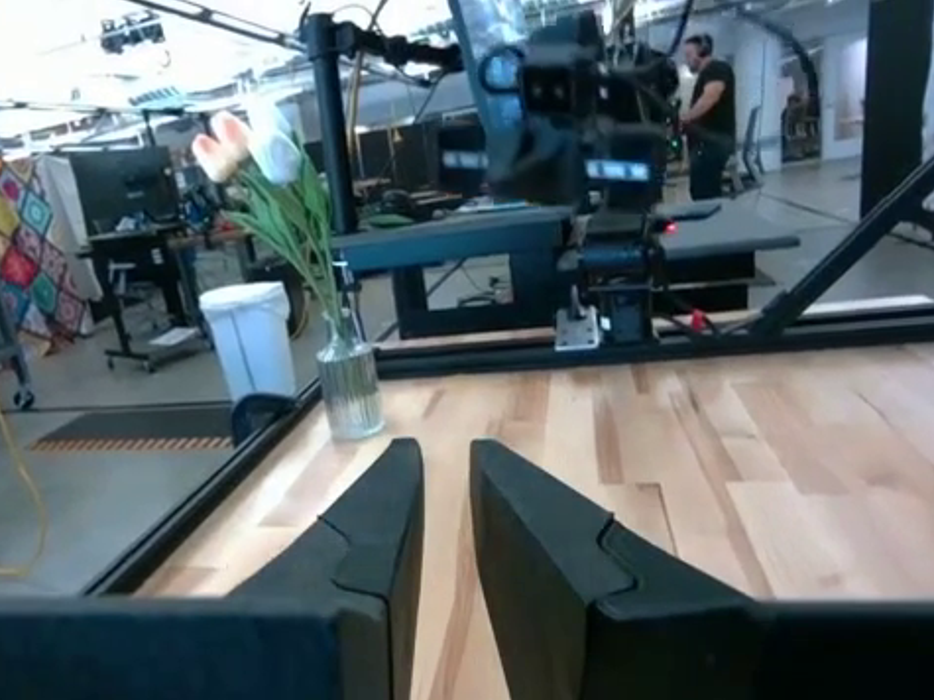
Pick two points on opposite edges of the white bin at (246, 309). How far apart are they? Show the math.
Real size ≈ 39.2 cm
Opposite edges: (214, 346), (288, 336)
Apparent size = √((288 − 214)² + (346 − 336)²) = 75 px
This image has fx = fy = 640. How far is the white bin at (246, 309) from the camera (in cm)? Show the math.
Depth = focal length × real size / apparent size = 640 × 39.2 / 75 = 334.5 cm
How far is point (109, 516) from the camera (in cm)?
242.7
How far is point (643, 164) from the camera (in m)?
0.470
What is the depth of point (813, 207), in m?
4.876
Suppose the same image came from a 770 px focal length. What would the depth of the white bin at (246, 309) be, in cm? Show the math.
Depth = focal length × real size / apparent size = 770 × 39.2 / 75 = 402.5 cm
